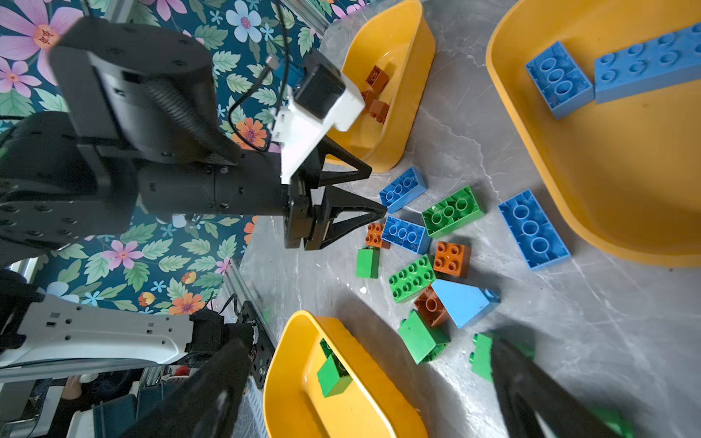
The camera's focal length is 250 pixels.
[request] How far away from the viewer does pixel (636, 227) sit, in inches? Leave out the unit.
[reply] 7.5
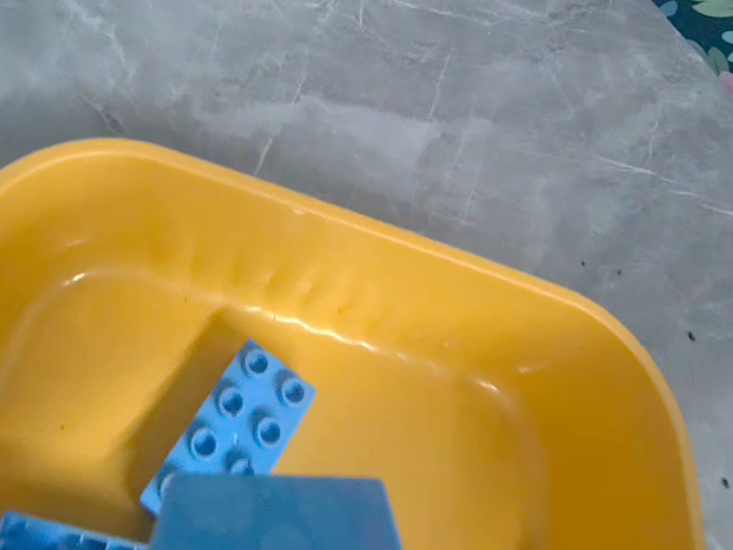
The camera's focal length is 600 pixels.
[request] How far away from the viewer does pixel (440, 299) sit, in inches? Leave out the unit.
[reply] 8.9
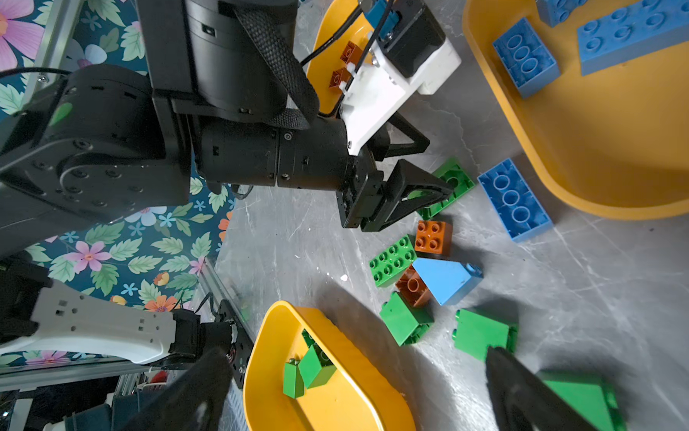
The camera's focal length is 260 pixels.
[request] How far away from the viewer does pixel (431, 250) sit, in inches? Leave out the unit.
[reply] 10.6
